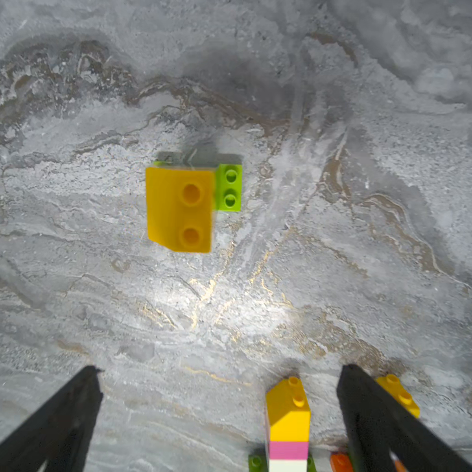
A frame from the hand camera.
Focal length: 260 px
1. Distance between the lego at [177, 189] and the yellow brick at [288, 410] please
~0.198 m
2. Can I get the width of the yellow brick at [288, 410]?
~0.036 m
3. Of the lego at [177, 189] and the yellow brick at [288, 410], which has the smaller depth?
the lego
